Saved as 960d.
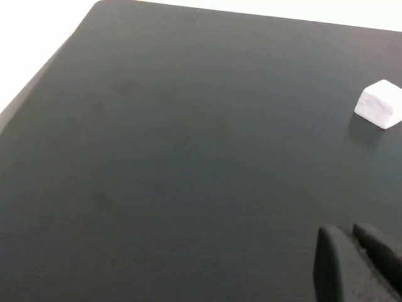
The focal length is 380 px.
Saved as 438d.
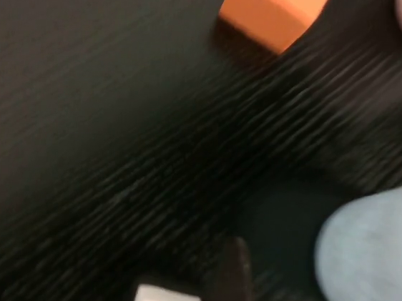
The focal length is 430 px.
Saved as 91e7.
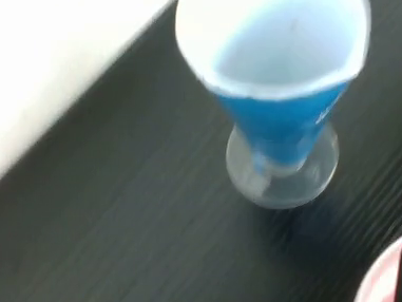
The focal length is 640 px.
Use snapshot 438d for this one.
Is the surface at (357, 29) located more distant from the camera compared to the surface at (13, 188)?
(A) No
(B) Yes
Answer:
(B) Yes
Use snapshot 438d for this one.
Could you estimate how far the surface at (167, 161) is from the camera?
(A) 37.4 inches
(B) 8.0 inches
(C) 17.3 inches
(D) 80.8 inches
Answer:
(B) 8.0 inches
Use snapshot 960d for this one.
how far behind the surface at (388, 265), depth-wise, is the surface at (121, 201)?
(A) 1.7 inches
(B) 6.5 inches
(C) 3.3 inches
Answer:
(B) 6.5 inches
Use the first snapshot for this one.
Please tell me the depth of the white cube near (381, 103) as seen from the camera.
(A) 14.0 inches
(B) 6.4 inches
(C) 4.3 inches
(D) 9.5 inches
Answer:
(A) 14.0 inches
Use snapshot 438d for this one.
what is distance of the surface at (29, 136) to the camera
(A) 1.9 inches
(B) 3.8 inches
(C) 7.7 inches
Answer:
(C) 7.7 inches
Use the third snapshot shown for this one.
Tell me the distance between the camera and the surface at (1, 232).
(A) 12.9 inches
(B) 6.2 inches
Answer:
(A) 12.9 inches
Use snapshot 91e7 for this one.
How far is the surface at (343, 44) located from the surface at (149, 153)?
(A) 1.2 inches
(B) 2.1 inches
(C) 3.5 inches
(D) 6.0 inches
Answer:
(D) 6.0 inches
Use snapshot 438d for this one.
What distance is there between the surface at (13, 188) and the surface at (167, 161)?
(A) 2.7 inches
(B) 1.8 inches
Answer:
(A) 2.7 inches
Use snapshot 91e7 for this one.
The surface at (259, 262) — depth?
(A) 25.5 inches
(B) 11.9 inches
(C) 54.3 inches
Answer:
(B) 11.9 inches
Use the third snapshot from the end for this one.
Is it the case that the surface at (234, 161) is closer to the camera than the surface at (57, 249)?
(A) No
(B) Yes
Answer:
(A) No
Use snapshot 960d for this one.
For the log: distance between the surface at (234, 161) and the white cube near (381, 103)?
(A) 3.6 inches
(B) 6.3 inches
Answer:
(B) 6.3 inches
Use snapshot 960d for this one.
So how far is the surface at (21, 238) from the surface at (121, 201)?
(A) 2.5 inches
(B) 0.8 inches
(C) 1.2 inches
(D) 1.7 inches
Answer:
(A) 2.5 inches
